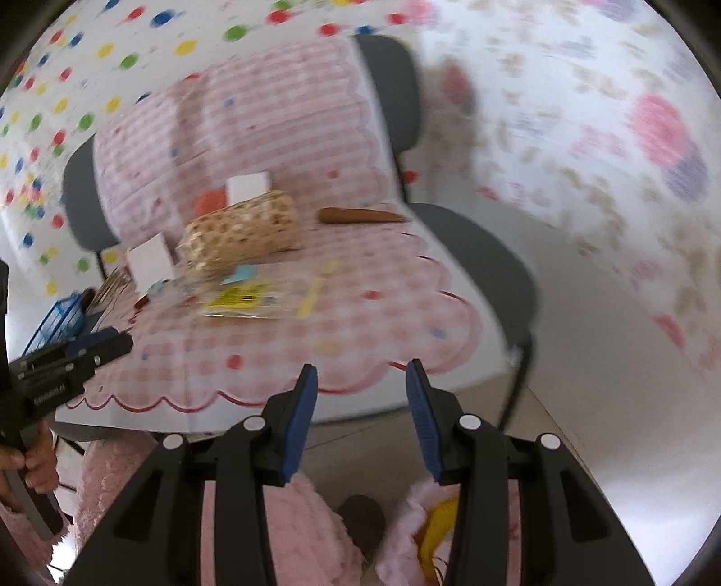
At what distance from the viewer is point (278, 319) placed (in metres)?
0.269

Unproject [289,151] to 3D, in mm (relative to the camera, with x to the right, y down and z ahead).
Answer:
(-120, -262, 415)

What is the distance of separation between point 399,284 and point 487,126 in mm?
476

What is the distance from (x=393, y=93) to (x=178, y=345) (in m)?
0.499

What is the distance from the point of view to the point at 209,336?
256mm

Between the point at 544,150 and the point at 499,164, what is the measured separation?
0.446 ft

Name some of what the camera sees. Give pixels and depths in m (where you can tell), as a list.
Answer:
- pink-lined bin (403, 548)
- flat yellow-labelled wrapper (239, 297): 0.263 m
- pink checked tablecloth (361, 324): 0.253 m
- wicker basket (244, 230): 0.300 m
- brown stick (361, 215): 0.431 m

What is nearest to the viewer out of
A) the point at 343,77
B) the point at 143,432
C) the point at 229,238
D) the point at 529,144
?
the point at 143,432

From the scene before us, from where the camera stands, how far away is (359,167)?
1.480 ft

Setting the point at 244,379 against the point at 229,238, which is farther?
the point at 229,238

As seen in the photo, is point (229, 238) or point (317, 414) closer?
point (317, 414)

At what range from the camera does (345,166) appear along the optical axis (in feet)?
1.468

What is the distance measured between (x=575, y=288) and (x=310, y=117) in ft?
1.881

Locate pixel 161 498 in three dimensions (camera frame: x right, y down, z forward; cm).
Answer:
(-4.8, 4.8, 4.2)

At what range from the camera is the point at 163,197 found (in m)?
0.392

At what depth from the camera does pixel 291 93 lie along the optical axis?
0.363 metres

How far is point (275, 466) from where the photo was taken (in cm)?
6.4

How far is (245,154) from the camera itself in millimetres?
400
